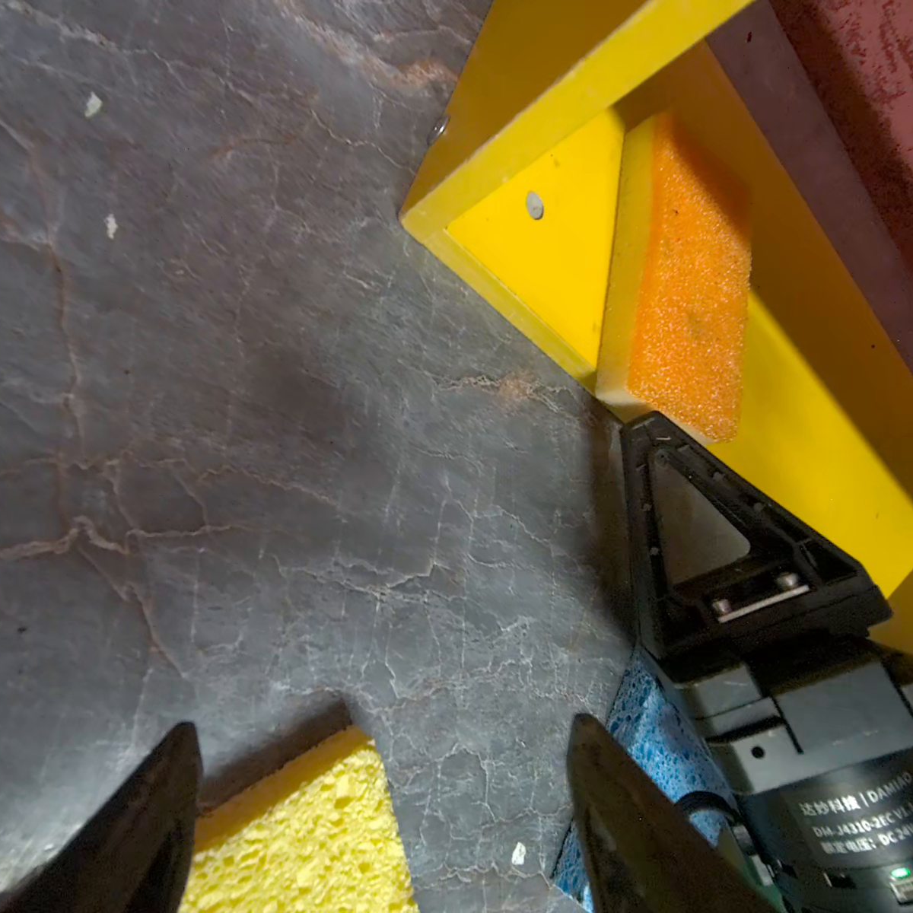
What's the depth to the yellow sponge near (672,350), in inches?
8.0 in
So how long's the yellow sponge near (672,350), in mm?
112 mm
